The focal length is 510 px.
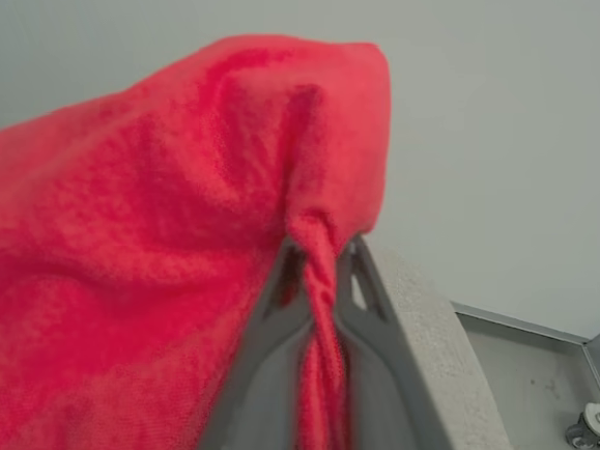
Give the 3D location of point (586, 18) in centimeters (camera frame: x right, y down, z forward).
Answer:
(26.8, -19.4, 45.1)

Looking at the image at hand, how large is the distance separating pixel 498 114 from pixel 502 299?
1.210 feet

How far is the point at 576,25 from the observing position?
45.7 centimetres

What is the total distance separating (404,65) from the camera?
1.587 ft

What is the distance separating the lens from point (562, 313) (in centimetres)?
83.2

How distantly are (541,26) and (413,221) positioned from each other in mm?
276

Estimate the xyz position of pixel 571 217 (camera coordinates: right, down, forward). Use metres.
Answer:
(0.363, -0.011, 0.653)

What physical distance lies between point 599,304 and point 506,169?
395 millimetres

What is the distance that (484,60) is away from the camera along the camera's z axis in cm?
48.3

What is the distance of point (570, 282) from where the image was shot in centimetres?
76.4

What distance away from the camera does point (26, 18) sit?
0.442 metres

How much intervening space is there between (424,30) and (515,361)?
1.716ft

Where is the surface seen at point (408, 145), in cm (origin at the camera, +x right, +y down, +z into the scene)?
(12.1, -8.9, 55.6)

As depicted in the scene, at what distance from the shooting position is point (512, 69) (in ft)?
1.608

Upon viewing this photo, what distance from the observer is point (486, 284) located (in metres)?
0.758

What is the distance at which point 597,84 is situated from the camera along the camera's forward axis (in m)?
0.504
